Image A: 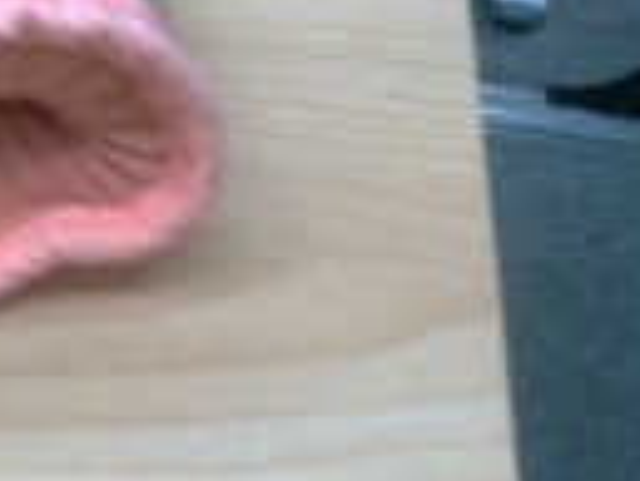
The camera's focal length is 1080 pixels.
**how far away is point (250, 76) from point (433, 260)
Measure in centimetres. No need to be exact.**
approx 6 centimeters

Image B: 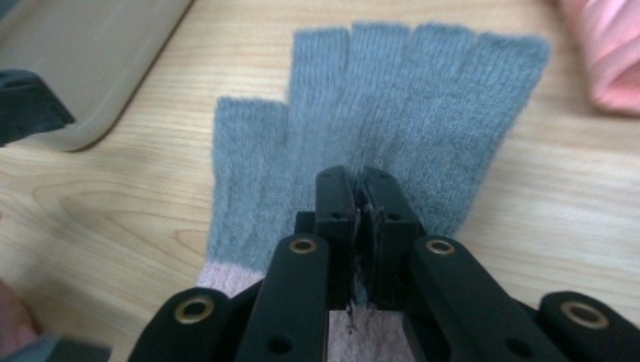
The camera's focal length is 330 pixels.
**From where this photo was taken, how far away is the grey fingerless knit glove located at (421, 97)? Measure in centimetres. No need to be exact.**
The depth is 10 centimeters.

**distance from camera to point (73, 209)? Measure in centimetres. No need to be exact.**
It's 19 centimeters away.

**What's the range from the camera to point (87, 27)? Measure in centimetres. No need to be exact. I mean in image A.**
Maybe 15 centimeters.

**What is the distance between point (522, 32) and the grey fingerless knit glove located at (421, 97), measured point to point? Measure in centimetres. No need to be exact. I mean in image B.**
Looks like 11 centimeters.

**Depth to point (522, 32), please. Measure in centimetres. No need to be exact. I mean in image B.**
It's 16 centimeters away.

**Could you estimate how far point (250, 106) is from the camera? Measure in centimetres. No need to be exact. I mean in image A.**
Close to 23 centimeters.

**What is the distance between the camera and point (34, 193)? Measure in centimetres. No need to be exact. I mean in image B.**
I'd say 20 centimeters.

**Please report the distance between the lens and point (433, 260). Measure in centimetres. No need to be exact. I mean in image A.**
Depth: 20 centimeters.

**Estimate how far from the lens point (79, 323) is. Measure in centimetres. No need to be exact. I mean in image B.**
The depth is 15 centimeters.

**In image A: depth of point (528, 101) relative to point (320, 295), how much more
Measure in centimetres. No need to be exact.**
Just about 113 centimeters.

